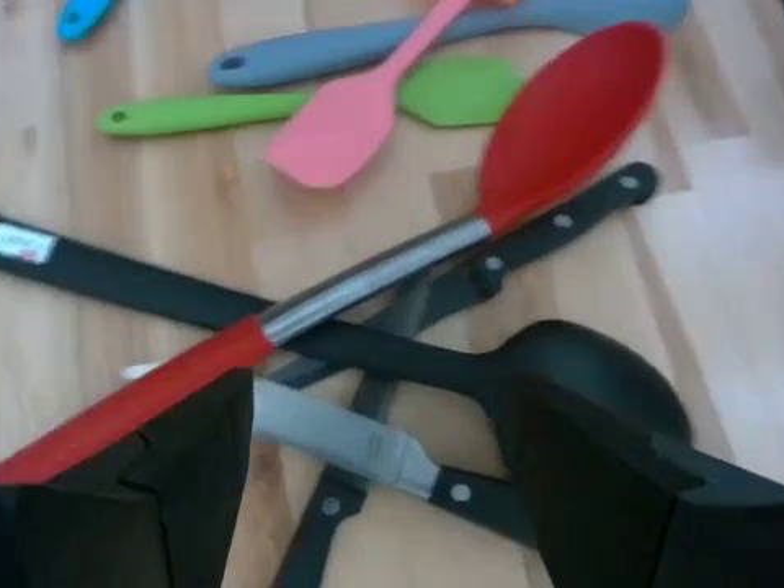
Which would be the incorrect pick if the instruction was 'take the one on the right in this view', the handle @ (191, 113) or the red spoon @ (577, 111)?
The handle.

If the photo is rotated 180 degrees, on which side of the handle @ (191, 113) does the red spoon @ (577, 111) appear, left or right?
Left.

